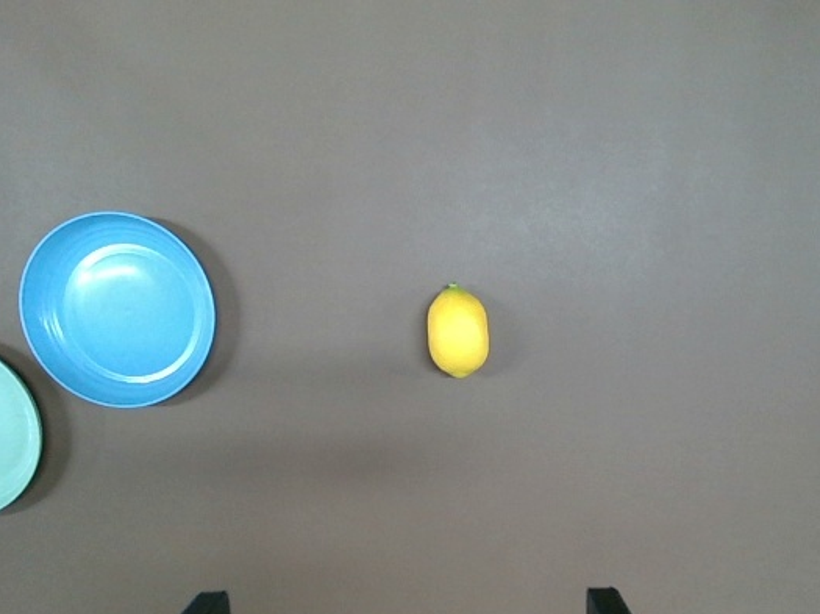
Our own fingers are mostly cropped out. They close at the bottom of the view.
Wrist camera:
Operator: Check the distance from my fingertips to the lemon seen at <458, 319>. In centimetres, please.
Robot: 42.2 cm
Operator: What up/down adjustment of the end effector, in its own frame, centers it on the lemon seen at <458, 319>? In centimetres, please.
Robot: up by 6.7 cm
